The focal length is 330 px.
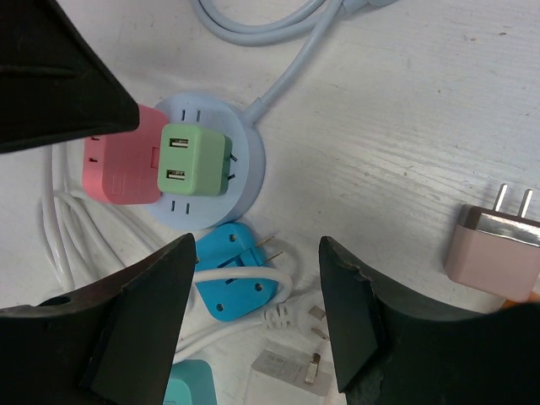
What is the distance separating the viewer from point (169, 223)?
24.4 centimetres

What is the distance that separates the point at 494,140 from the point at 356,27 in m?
0.115

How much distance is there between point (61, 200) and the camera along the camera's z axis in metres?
0.319

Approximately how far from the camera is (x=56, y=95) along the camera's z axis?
0.117 m

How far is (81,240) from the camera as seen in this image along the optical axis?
0.310m

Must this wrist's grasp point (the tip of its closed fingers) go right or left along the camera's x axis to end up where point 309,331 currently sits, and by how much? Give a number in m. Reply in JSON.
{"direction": "right", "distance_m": 0.031}

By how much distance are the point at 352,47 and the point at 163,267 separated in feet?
0.644

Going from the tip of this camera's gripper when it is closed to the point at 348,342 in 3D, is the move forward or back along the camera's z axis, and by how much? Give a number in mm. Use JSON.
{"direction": "back", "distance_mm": 50}

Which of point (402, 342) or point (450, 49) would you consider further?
point (450, 49)

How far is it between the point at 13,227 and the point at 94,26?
22.1 cm

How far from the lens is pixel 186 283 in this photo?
14.2cm

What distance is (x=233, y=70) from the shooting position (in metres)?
0.255

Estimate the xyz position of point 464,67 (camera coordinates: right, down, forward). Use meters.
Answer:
(0.120, -0.086, 0.202)

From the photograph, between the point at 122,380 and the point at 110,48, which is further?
the point at 110,48

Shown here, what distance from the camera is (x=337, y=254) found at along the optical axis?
0.394ft

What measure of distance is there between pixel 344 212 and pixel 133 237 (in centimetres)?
18.4

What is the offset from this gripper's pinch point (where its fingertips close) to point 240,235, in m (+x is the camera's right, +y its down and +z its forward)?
(-0.016, 0.004, 0.092)

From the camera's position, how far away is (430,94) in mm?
209

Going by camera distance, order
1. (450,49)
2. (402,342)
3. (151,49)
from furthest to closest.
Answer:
(151,49) > (450,49) > (402,342)

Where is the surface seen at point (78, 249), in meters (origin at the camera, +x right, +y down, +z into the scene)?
(-0.182, 0.040, 0.311)

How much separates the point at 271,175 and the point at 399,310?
0.184 meters

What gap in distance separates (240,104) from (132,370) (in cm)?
20.9

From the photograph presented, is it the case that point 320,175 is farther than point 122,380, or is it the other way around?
point 320,175

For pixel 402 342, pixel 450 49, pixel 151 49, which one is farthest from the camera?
pixel 151 49

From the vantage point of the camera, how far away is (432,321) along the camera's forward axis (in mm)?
53

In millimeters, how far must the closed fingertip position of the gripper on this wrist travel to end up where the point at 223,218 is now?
85

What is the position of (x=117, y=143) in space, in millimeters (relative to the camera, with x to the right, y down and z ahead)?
(-91, -39, 197)
